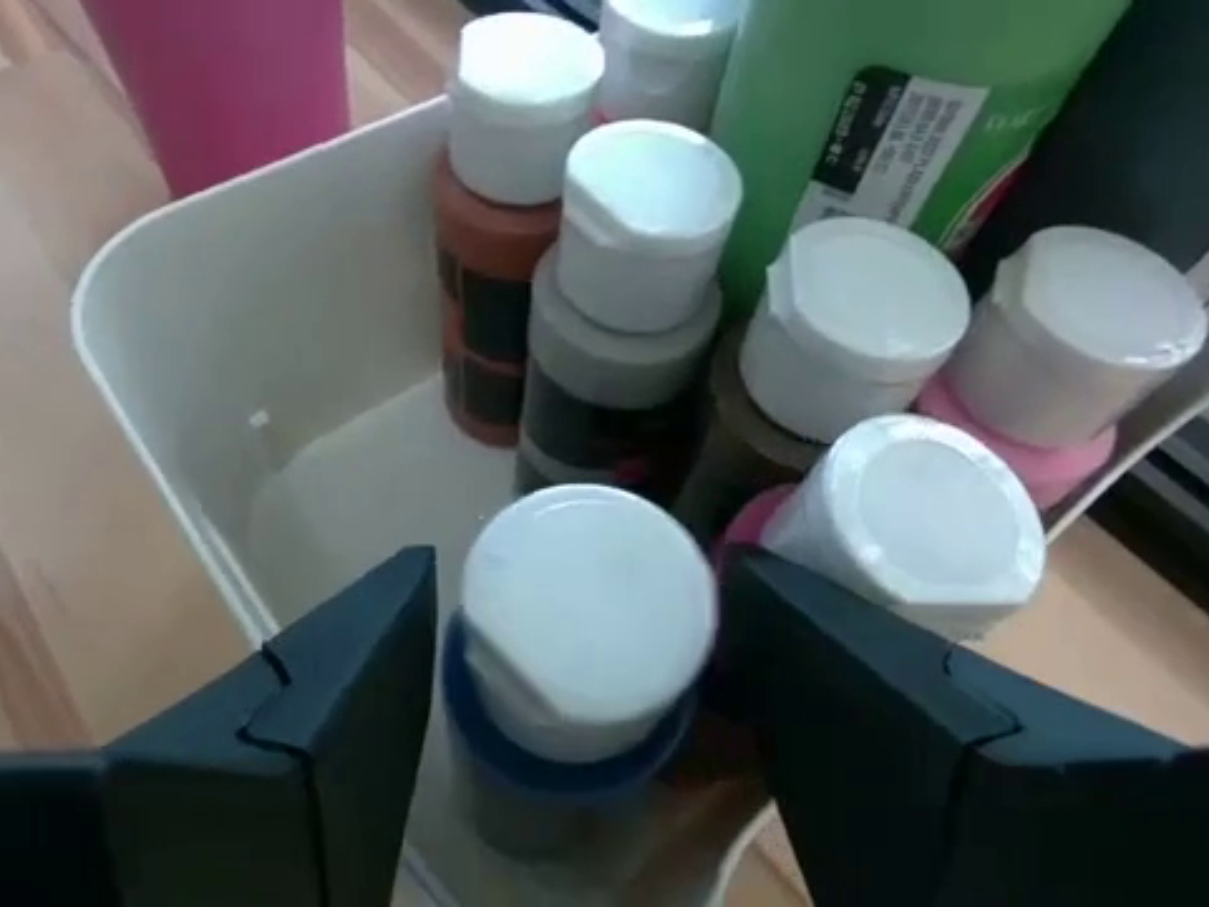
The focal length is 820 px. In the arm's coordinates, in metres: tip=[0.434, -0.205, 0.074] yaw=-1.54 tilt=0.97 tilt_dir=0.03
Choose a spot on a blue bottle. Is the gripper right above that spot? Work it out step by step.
Blue bottle: pixel (570, 661)
Where the gripper would land: (598, 586)
Gap right in the picture: about -0.006 m
Gap up in the picture: about -0.018 m
Picture right, in the arm's axes = (cos(yaw), sin(yaw)) = (cos(-1.54), sin(-1.54)) = (0.031, -1.000)
Picture up, in the arm's axes = (-sin(yaw), cos(yaw)) = (1.000, 0.031)
Move = gap right * picture right + gap up * picture up = -0.006 * (0.031, -1.000) + (-0.018) * (1.000, 0.031) = (-0.018, 0.005) m
Target = tip + move = (0.434, -0.205) + (-0.018, 0.005) = (0.416, -0.200) m
Length of the move = sqrt((-0.018)^2 + 0.005^2) = 0.019 m
Lined up (within 0.02 m)? 0.019 < 0.02, so yes
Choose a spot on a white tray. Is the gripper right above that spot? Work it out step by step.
White tray: pixel (185, 379)
Where the gripper would land: (598, 586)
Gap right in the picture: about -0.076 m
Gap up in the picture: about 0.056 m
Picture right, in the arm's axes = (cos(yaw), sin(yaw)) = (cos(-1.54), sin(-1.54)) = (0.031, -1.000)
Picture up, in the arm's axes = (-sin(yaw), cos(yaw)) = (1.000, 0.031)
Move = gap right * picture right + gap up * picture up = -0.076 * (0.031, -1.000) + 0.056 * (1.000, 0.031) = (0.054, 0.078) m
Target = tip + move = (0.434, -0.205) + (0.054, 0.078) = (0.488, -0.127) m
Length of the move = sqrt(0.054^2 + 0.078^2) = 0.095 m
Lined up (within 0.02 m)? 0.095 >= 0.02, so no
